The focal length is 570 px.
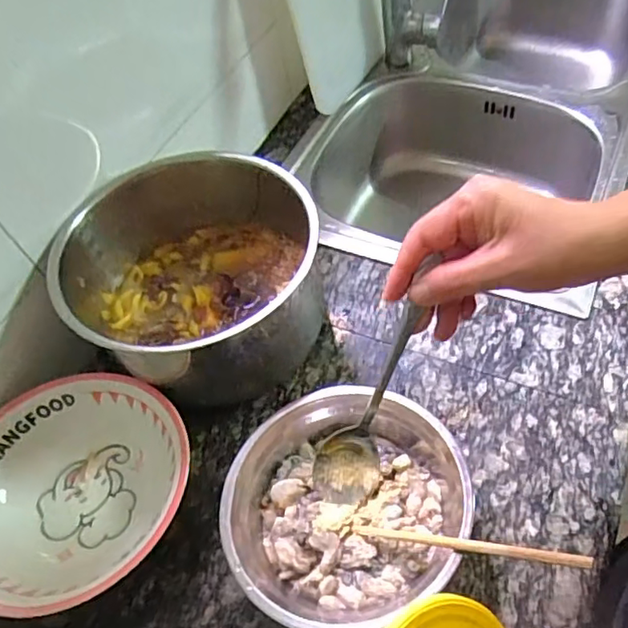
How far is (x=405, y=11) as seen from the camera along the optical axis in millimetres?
797

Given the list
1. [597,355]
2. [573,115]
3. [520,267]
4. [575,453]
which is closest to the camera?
[520,267]

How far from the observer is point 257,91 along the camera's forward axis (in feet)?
2.49

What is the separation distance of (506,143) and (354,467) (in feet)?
2.15

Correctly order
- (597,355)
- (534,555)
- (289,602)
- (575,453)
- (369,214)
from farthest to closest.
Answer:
(369,214) > (597,355) > (575,453) > (289,602) > (534,555)

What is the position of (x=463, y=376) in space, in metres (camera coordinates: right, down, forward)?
(0.151, 0.064, 0.549)

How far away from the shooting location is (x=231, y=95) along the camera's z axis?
0.75 m

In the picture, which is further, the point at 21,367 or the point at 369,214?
the point at 369,214

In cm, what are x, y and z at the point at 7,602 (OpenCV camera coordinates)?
(-22.3, 21.6, 43.9)

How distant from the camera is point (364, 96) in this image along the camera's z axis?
2.709ft

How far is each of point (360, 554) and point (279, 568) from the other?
65 millimetres

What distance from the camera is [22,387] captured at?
1.832 ft

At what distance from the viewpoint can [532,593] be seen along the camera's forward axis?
0.42 meters

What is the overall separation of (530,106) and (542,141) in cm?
6.1

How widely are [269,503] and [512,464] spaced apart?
8.54 inches

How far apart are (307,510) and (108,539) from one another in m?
0.17

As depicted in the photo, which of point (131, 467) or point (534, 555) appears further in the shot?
point (131, 467)

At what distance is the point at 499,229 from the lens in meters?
0.29

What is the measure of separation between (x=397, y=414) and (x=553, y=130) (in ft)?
1.80

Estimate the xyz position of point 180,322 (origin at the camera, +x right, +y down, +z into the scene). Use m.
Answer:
(-0.127, 0.011, 0.589)

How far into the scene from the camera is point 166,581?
0.48 meters

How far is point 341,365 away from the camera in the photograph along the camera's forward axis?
582mm

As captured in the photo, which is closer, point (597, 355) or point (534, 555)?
point (534, 555)
